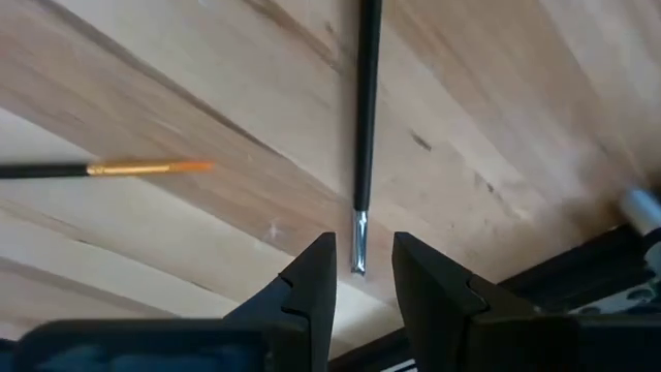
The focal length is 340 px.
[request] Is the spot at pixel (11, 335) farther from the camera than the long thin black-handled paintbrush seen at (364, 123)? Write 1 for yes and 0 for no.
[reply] 1
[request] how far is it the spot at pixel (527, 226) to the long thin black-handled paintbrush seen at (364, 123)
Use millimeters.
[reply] 95 millimetres
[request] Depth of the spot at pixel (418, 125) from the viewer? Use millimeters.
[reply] 114 millimetres
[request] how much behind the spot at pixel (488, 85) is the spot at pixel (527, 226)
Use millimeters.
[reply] 46 millimetres
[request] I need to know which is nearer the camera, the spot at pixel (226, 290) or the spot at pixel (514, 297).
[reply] the spot at pixel (514, 297)
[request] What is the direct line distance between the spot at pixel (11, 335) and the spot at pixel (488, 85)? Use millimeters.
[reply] 291 millimetres
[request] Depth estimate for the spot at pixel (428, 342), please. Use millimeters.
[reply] 75 millimetres
